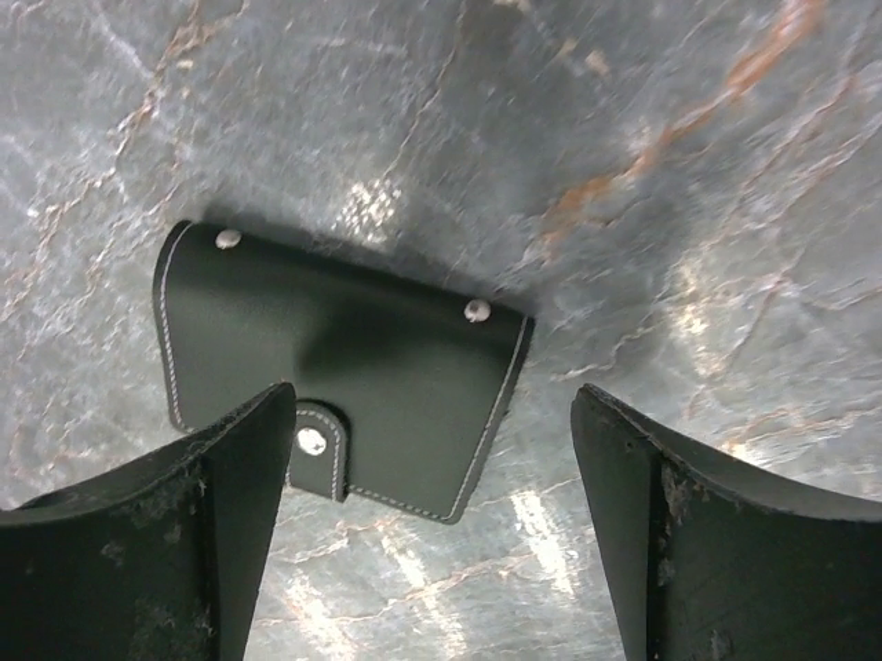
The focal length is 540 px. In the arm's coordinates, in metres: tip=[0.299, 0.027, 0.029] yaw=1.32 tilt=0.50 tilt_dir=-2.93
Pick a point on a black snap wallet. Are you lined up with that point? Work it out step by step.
Black snap wallet: pixel (403, 368)
Going straight down, the gripper lands at: (435, 387)
Error right in the image ≈ -0.009 m
Error up in the image ≈ 0.006 m
Image right, in the arm's axes = (cos(yaw), sin(yaw)) = (cos(1.32), sin(1.32)) = (0.248, 0.969)
Image up, in the arm's axes = (-sin(yaw), cos(yaw)) = (-0.969, 0.248)
Move = error right · image right + error up · image up = -0.009 · (0.248, 0.969) + 0.006 · (-0.969, 0.248) = (-0.008, -0.007) m
Goal = tip + move = (0.299, 0.027) + (-0.008, -0.007) = (0.291, 0.020) m
Distance to move = √((-0.008)² + (-0.007)²) = 0.011 m
Lined up (within 0.02 m)? 0.011 < 0.02, so yes
